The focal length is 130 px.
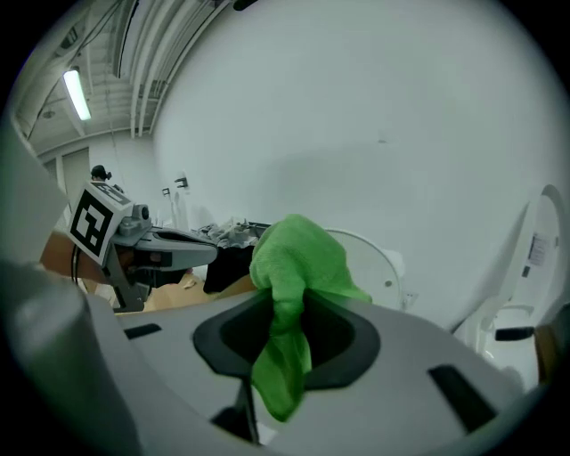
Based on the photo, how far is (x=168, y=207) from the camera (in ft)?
5.611

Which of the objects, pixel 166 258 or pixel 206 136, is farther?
pixel 206 136

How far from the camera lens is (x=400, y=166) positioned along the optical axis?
12.99 inches

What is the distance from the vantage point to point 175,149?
3.984ft

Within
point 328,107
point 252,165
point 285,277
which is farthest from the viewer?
point 252,165

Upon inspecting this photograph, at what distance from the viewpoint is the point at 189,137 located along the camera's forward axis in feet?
3.150

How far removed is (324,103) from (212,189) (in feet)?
3.003

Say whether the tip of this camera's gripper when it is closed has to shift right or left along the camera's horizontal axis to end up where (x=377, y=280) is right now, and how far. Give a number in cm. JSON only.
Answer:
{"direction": "right", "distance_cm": 21.1}

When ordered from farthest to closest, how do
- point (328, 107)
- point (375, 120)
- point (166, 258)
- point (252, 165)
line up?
point (252, 165) → point (328, 107) → point (375, 120) → point (166, 258)

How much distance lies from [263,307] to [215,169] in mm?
1004

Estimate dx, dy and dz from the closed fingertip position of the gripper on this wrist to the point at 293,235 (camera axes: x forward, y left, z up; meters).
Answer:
(0.003, -0.012, 0.044)

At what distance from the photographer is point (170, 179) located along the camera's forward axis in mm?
1535

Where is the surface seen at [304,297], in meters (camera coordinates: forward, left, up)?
(0.097, -0.013, -0.056)

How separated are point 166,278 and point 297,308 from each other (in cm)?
19.2

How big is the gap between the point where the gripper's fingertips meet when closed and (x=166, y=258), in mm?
133

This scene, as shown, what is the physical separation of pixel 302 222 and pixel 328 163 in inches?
16.98

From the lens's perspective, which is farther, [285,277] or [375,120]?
[375,120]

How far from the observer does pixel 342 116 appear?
371mm

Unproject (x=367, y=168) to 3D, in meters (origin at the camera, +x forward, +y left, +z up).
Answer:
(0.392, -0.265, 0.188)

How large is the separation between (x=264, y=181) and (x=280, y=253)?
600mm

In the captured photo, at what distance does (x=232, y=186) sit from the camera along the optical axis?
2.597 ft

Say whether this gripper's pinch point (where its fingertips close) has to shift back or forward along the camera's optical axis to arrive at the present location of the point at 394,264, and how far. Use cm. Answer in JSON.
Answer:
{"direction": "forward", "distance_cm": 12.9}

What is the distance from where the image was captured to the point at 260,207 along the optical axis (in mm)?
711

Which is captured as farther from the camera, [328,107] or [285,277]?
[328,107]

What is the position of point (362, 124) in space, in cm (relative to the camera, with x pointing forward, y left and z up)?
(34.7, -24.7, 33.2)

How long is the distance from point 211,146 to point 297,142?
2.285ft

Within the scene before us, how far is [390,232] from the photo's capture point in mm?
408
